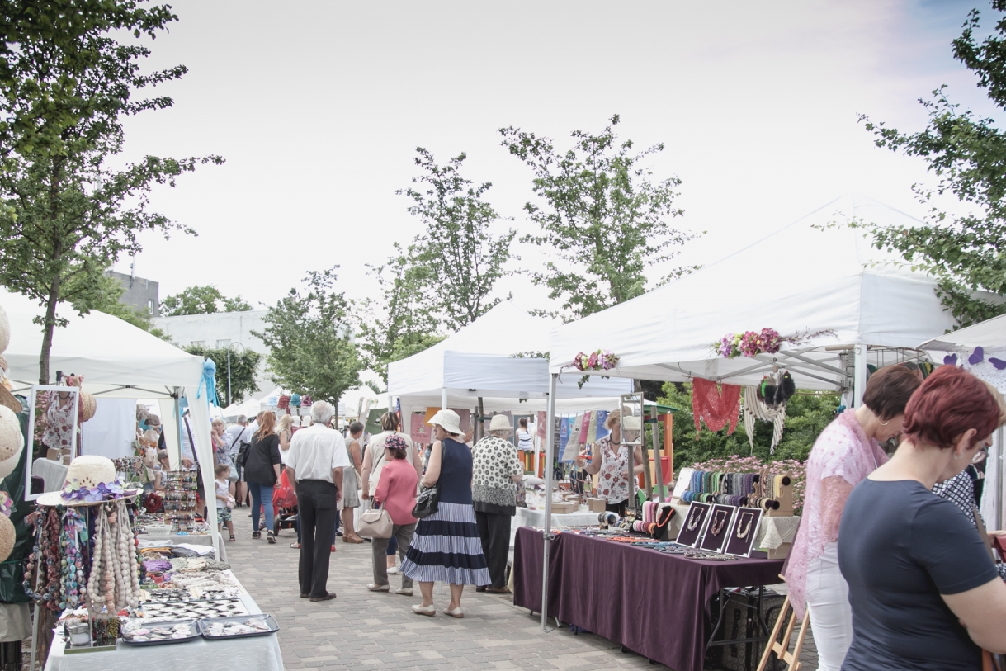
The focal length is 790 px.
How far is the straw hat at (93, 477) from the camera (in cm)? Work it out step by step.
Endpoints: (37, 503), (137, 488)
Real size ≈ 39.8 cm
Apparent size = √((137 - 37)² + (503 - 488)²) = 101 px
Distance = focal length · real size / apparent size = 790 · 39.8 / 101 = 311.3 cm
